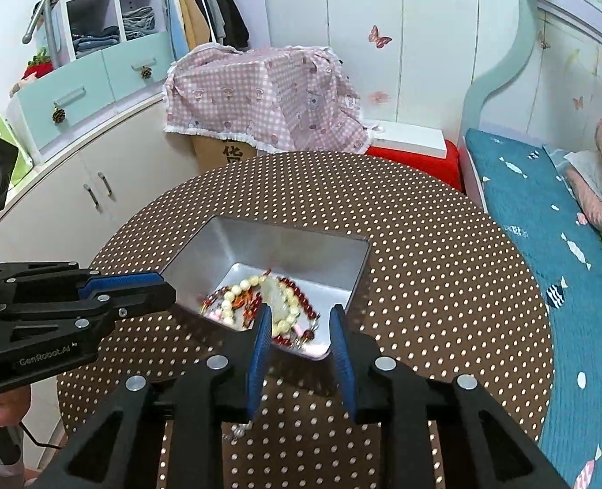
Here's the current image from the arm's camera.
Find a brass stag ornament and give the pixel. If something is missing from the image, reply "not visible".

not visible

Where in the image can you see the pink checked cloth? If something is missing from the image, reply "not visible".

(265, 88)

